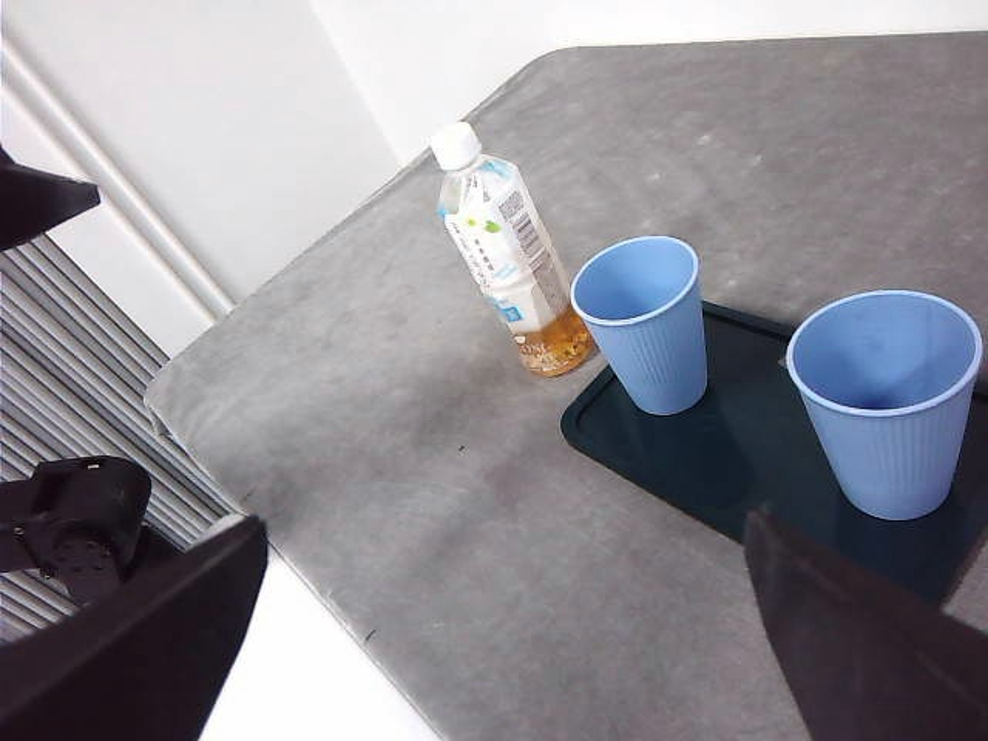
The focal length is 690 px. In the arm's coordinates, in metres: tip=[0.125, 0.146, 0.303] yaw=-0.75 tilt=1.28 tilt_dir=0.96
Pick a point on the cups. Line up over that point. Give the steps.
Cups: pixel (644, 323)
Spot straight below the gripper: below the image
Error right in the image ≈ 0.016 m
Error up in the image ≈ 0.264 m
Image right, in the arm's axes = (cos(yaw), sin(yaw)) = (cos(-0.75), sin(-0.75)) = (0.732, -0.682)
Image up, in the arm's axes = (-sin(yaw), cos(yaw)) = (0.682, 0.732)
Move = error right × image right + error up × image up = 0.016 × (0.732, -0.682) + 0.264 × (0.682, 0.732) = (0.192, 0.182) m
Goal = tip + move = (0.125, 0.146) + (0.192, 0.182) = (0.317, 0.328) m
Length of the move = √(0.192² + 0.182²) = 0.265 m
Lined up before moving (within 0.02 m)? 0.265 ≥ 0.02, so no
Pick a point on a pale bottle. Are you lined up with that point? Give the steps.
Pale bottle: pixel (508, 255)
Spot straight below the gripper: below the image
Error right in the image ≈ -0.062 m
Error up in the image ≈ 0.355 m
Image right, in the arm's axes = (cos(yaw), sin(yaw)) = (cos(-0.75), sin(-0.75)) = (0.732, -0.682)
Image up, in the arm's axes = (-sin(yaw), cos(yaw)) = (0.682, 0.732)
Move = error right × image right + error up × image up = -0.062 × (0.732, -0.682) + 0.355 × (0.682, 0.732) = (0.197, 0.302) m
Goal = tip + move = (0.125, 0.146) + (0.197, 0.302) = (0.322, 0.448) m
Length of the move = √(0.197² + 0.302²) = 0.361 m
Lined up (within 0.02 m)? 0.361 ≥ 0.02, so no
